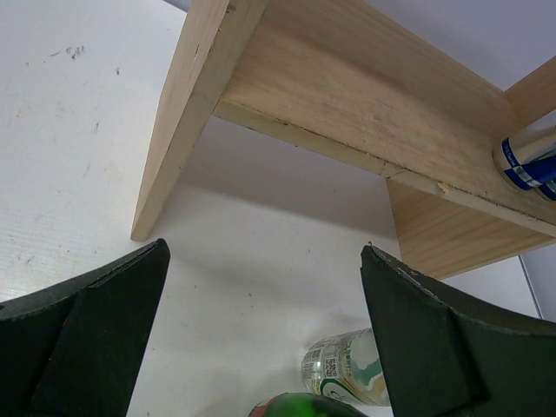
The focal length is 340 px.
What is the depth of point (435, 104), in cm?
30.5
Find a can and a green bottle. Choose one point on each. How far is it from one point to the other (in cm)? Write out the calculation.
Can: pixel (524, 158), depth ≈ 29.3 cm
Green bottle: pixel (307, 404), depth ≈ 25.7 cm
Difference in the image plane ≈ 27.2 cm
Depth difference = 29.3 − 25.7 = 3.6 cm
Straight-line distance = √(difference in the image plane² + depth difference²) = √(27.2² + 3.6²) = 27.4 cm
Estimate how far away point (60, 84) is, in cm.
36.7
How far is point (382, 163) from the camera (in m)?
0.23
